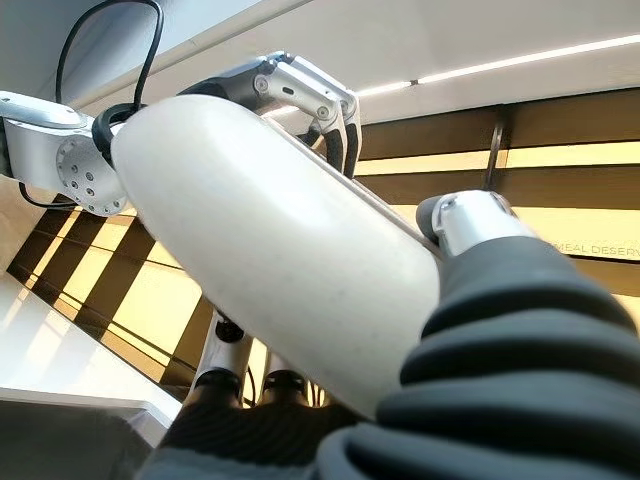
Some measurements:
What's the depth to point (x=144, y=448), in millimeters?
Around 508 millimeters.
